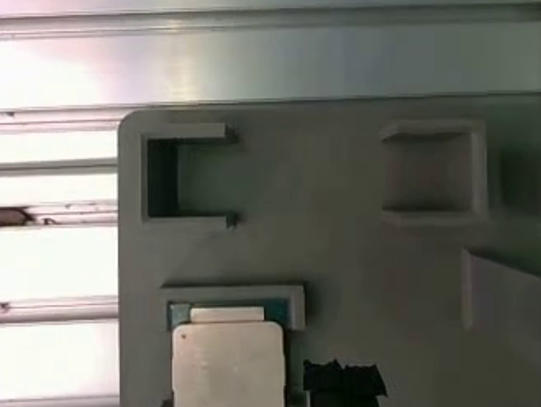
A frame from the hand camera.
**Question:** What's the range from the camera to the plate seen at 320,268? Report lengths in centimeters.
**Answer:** It's roughly 27.0 cm from the lens.

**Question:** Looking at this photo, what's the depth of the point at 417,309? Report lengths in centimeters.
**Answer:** 27.1 cm, roughly.

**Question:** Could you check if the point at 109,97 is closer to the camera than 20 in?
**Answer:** yes

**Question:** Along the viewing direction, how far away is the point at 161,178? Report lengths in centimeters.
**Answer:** I'd say 24.9 cm.

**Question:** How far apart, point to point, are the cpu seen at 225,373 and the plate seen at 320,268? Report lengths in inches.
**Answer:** Around 2.2 in.

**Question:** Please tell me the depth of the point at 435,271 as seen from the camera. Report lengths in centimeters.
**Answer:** 27.0 cm, roughly.

